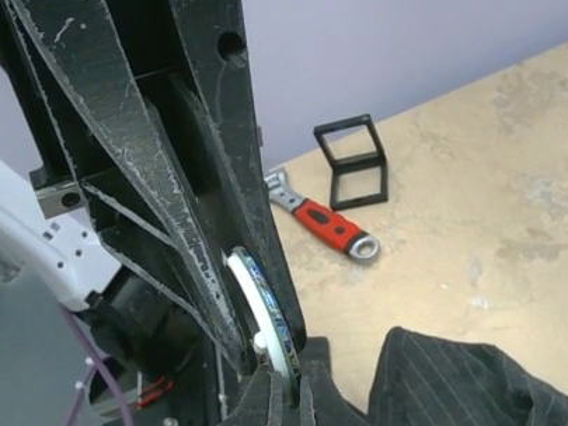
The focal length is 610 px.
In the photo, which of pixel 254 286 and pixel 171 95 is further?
pixel 171 95

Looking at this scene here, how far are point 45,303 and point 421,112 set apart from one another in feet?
1.821

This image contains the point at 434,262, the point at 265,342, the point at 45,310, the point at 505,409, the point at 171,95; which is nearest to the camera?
the point at 265,342

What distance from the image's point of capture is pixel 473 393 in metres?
0.389

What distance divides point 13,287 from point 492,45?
73.6 cm

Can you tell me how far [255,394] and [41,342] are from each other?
72.2 cm

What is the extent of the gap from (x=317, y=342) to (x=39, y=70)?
476 millimetres

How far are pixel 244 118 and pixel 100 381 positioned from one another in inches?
22.99

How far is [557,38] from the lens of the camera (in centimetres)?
80.3

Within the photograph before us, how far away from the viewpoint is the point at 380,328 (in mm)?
593

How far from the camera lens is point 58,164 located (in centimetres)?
19.9

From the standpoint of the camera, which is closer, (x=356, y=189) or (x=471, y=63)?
(x=356, y=189)

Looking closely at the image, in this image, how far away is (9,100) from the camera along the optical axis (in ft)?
2.459

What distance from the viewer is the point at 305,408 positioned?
0.108 metres

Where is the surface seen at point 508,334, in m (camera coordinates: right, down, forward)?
(0.201, 0.109, 0.536)

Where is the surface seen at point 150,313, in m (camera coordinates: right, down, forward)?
(-0.126, 0.095, 0.578)

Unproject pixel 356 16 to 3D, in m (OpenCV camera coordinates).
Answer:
(0.089, -0.240, 0.744)

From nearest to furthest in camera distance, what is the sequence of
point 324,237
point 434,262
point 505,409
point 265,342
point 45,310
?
1. point 265,342
2. point 505,409
3. point 434,262
4. point 324,237
5. point 45,310

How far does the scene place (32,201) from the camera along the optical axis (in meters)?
0.536

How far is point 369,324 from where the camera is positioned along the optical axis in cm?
60.1

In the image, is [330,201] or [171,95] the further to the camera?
[330,201]

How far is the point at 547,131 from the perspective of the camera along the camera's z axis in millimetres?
684

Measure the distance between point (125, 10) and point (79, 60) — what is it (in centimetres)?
2.3
